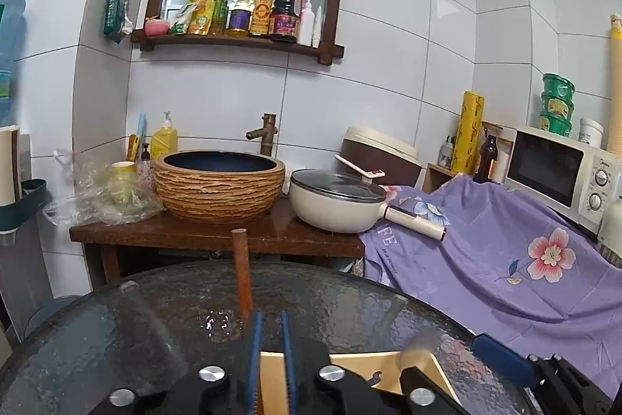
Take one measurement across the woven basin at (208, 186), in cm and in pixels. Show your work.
Physical size: about 34.0 cm
Edge pixels: (155, 181), (279, 191)
Apparent size = sqrt((279 - 155)^2 + (191 - 181)^2) = 124 px
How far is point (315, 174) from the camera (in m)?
0.855
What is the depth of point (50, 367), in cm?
27.8
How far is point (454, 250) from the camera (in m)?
0.693
